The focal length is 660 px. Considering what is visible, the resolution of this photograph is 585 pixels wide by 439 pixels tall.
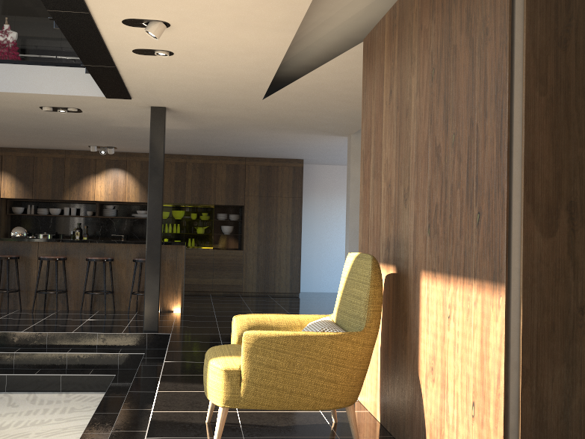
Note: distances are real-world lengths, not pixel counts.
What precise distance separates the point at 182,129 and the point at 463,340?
7.27 m

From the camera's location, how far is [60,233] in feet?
43.2

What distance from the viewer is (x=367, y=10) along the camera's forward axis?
5.32 metres

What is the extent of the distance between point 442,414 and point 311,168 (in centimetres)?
1096

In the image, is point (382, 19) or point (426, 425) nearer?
point (426, 425)

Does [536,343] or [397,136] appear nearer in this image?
[536,343]

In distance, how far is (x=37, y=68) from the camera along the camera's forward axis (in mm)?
7283

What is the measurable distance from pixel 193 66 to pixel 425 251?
3259 mm

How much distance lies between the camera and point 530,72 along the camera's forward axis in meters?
2.66

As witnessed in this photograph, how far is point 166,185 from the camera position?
12699 mm

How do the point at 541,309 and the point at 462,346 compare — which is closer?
the point at 541,309

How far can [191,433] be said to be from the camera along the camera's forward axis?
12.9ft

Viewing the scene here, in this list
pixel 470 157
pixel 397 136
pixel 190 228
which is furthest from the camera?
pixel 190 228

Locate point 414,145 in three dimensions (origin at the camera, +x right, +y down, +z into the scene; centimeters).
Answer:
(69, -42, 378)

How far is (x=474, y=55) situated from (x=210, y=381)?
2175 mm

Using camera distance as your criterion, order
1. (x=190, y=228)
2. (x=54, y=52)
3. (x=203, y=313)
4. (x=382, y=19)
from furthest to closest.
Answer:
(x=54, y=52)
(x=190, y=228)
(x=203, y=313)
(x=382, y=19)

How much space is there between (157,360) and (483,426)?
4831 millimetres

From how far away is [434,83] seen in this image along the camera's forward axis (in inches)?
137

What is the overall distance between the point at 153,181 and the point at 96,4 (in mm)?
3682

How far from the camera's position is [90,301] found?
31.7 ft

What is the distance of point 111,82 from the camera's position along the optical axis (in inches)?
259

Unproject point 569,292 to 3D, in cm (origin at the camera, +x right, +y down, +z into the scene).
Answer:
(110, 29, 267)

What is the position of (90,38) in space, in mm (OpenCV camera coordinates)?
(-1565, -1406, 5069)
